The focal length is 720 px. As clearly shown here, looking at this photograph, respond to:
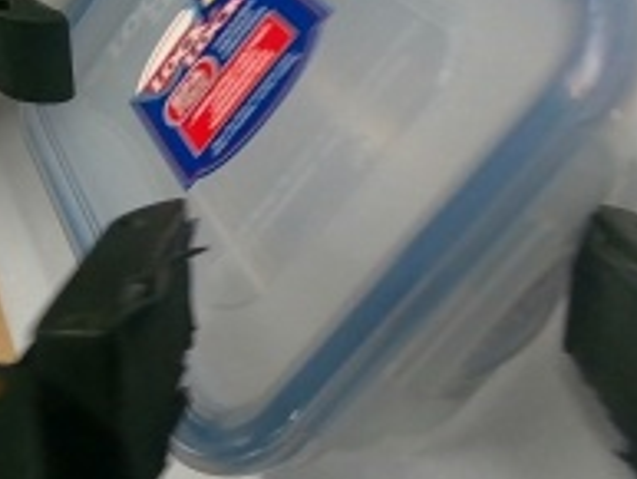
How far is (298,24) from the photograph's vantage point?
12.1cm

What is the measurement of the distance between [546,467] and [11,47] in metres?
0.13

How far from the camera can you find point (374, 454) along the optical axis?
14.3 centimetres

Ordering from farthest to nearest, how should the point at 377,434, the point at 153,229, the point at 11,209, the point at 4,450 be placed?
the point at 11,209
the point at 377,434
the point at 153,229
the point at 4,450

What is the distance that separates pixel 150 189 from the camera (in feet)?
0.43

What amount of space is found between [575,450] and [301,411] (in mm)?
52

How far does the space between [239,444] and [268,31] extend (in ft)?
0.23

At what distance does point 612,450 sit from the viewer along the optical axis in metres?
0.12

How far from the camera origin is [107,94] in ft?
0.48

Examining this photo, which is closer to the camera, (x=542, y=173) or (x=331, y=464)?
(x=542, y=173)

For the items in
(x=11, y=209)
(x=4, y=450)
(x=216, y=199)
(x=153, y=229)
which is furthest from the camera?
(x=11, y=209)

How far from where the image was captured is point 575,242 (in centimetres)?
9.4

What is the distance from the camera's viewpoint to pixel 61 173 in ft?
0.49

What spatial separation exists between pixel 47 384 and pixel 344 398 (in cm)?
4.1

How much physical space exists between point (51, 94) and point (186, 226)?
0.236 ft

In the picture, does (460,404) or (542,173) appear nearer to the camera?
(542,173)

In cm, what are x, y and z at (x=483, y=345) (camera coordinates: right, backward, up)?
(2.8, -12.3, -1.8)

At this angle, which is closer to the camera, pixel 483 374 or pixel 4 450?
pixel 4 450

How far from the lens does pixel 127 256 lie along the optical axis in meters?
0.08

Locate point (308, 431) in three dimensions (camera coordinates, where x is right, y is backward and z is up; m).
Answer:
(-0.001, -0.098, -0.026)

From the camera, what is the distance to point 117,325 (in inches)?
2.73

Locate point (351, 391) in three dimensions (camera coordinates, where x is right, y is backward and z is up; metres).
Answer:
(0.004, -0.097, -0.020)
